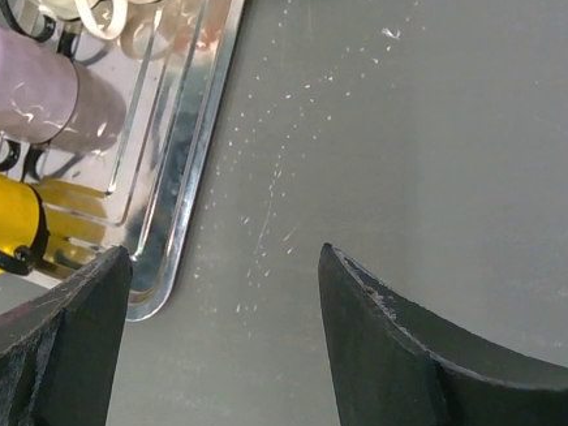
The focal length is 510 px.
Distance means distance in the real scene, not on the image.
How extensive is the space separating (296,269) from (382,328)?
263 millimetres

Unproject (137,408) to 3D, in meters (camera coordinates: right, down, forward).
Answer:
(-0.111, 0.148, 0.383)

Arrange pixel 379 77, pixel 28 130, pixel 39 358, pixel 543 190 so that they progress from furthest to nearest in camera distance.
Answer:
pixel 28 130 → pixel 379 77 → pixel 543 190 → pixel 39 358

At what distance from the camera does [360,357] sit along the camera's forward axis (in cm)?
10.6

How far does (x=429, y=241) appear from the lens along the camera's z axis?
1.071ft

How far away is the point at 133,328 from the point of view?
0.39 meters

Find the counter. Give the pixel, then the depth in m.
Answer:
(472,132), 0.325 m

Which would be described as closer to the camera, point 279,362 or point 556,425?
point 556,425

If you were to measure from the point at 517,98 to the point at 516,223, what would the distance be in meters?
0.08

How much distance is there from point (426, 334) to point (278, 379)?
0.906 feet

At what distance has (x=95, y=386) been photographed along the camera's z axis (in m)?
0.11

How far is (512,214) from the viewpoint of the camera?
31.2cm

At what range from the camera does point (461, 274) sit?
318 mm

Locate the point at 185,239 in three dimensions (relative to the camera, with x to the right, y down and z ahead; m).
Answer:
(-0.075, 0.020, 0.386)

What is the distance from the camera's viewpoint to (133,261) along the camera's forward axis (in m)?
0.40

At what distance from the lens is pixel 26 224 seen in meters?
0.42

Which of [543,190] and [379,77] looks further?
[379,77]

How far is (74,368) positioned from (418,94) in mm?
296
